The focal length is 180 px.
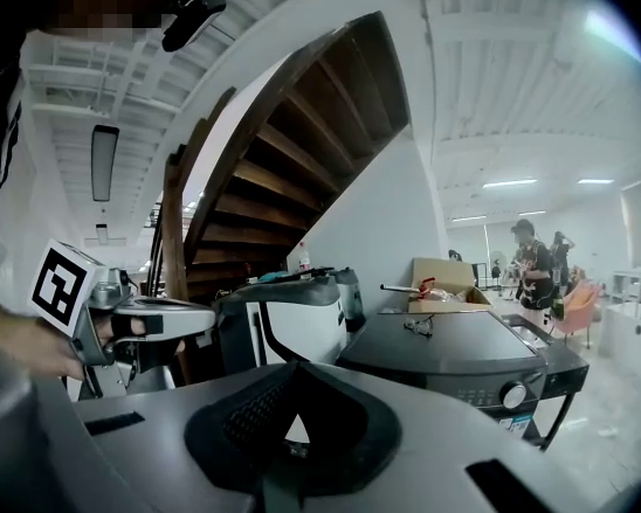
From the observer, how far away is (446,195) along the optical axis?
388.7cm

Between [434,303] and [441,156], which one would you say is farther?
[441,156]

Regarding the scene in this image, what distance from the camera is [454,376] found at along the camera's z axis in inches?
12.23

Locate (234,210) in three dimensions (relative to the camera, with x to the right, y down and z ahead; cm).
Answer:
(-64.1, -35.5, 122.5)

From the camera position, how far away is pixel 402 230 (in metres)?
1.778

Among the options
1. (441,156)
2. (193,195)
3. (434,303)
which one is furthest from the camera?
(441,156)

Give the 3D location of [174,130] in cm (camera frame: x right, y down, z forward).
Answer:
(-123.6, -115.8, 108.5)

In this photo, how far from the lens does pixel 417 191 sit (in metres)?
1.713

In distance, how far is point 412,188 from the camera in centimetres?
172.6

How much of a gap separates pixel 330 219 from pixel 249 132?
4.367 ft

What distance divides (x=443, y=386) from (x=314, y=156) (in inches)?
66.89

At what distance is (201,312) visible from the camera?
15.2 cm

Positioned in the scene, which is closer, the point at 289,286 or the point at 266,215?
the point at 289,286

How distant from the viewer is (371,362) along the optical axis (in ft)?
1.453

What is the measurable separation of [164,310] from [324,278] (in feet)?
2.559

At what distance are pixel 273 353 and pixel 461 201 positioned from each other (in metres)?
5.463

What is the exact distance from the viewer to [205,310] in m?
0.158

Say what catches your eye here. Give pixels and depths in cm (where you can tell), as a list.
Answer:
- dark washing machine [446, 344]: 47.1 cm
- round knob [514, 394]
- cardboard box [446, 279]: 145.2 cm
- wooden staircase [307, 147]: 134.6 cm
